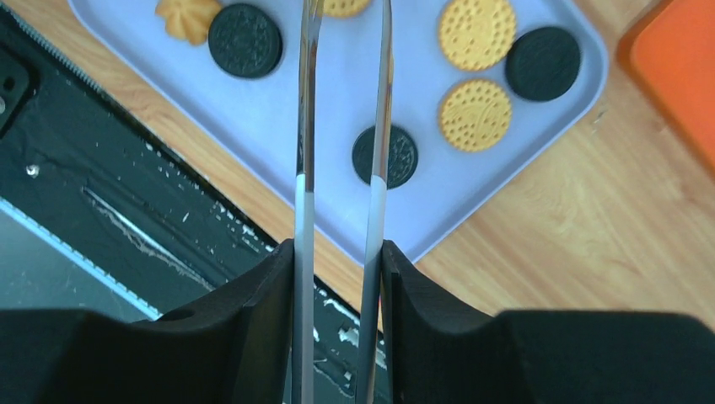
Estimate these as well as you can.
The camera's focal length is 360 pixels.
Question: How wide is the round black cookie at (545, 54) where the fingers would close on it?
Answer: 4.7 cm, roughly.

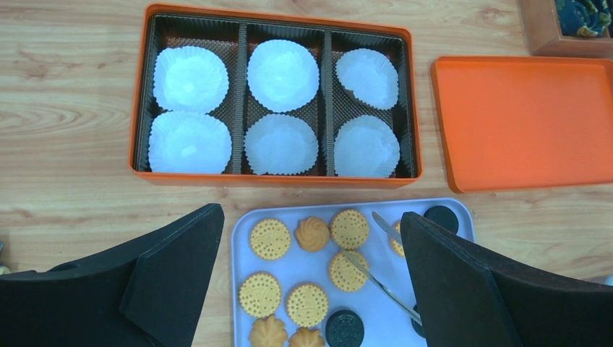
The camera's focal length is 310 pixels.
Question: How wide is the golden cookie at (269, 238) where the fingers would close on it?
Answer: 4.6 cm, roughly.

